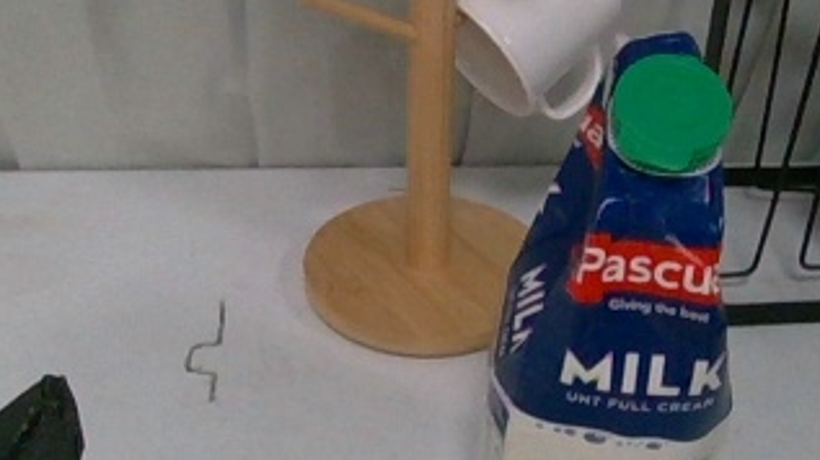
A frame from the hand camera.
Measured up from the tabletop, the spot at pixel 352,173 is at 0.0 centimetres.
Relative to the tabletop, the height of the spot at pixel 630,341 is 14.8 centimetres.
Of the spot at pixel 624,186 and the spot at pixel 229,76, the spot at pixel 624,186 is higher.
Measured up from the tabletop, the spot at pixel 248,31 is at 10.3 centimetres.
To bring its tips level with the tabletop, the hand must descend 26.2 centimetres.
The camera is 33.4 centimetres above the tabletop.
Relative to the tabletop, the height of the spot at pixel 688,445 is 10.9 centimetres.
